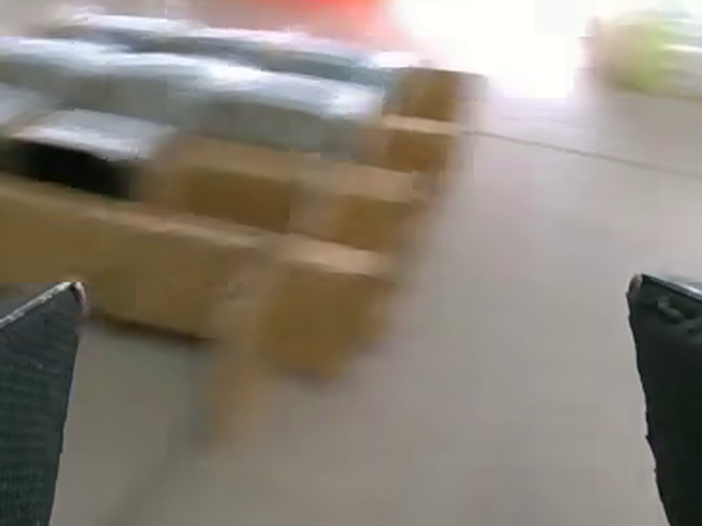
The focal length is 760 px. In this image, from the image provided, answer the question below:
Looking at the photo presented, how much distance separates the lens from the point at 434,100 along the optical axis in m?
0.293

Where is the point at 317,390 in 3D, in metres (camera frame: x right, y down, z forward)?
(-0.009, 0.032, 0.190)

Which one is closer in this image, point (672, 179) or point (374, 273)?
point (374, 273)

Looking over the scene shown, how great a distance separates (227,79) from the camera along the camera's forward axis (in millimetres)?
245

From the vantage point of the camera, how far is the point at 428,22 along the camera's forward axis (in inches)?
19.66

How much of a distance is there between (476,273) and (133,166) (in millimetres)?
112

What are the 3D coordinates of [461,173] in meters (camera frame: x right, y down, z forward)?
(0.044, -0.036, 0.314)

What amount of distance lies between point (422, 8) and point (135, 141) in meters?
0.357

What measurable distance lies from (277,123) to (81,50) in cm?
8.5

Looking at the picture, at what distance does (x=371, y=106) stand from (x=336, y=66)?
0.079ft

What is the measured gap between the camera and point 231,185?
21.8cm

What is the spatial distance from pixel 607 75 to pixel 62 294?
387 millimetres

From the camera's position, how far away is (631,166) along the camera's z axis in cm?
32.5

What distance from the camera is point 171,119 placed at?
9.42 inches

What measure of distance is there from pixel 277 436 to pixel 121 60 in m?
0.146

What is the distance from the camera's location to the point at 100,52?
10.35 inches

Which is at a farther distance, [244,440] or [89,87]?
[89,87]

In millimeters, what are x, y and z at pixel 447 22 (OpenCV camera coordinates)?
(63, -158, 502)

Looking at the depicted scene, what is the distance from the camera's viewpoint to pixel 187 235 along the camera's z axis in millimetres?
181

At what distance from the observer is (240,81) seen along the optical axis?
0.800 feet

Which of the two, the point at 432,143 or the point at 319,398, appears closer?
the point at 319,398
